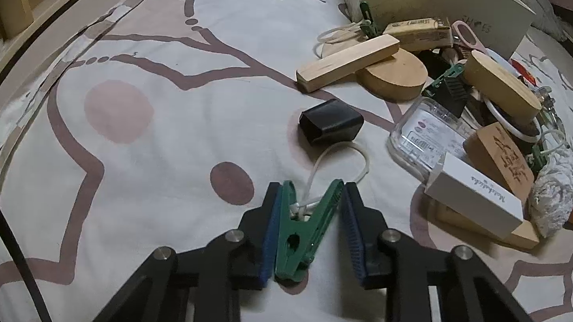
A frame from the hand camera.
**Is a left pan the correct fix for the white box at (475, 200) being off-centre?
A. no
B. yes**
A

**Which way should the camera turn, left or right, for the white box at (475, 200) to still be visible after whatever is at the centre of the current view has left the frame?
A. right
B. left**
A

